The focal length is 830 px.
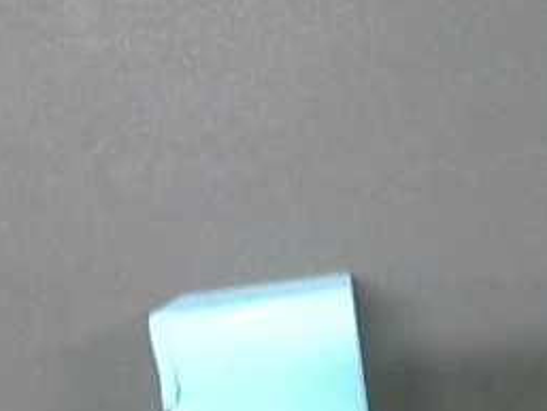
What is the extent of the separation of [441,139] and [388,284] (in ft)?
0.169

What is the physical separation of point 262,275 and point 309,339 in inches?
1.99

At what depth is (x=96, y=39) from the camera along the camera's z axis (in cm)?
28.9

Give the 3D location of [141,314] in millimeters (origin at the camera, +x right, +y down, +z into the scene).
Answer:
(-46, 38, 287)

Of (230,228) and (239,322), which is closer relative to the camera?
(239,322)

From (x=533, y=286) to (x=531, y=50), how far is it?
0.078m

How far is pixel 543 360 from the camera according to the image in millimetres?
277

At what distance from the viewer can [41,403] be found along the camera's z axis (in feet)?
0.951

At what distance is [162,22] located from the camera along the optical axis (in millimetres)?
288

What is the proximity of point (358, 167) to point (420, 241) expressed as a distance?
0.107 ft

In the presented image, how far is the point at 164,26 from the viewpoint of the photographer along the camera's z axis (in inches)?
11.33

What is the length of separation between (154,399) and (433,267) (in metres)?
0.108

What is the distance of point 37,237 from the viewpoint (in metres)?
0.290

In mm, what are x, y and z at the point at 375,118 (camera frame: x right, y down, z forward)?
(34, -28, 282)

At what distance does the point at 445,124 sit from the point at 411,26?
0.034 meters

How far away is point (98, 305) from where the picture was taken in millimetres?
289

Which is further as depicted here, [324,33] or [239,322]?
[324,33]

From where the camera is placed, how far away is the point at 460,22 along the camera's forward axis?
0.920ft

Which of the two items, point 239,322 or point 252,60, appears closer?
point 239,322

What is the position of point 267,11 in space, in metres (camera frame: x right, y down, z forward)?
(-0.002, -0.063, 0.285)

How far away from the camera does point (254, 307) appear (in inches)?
9.49
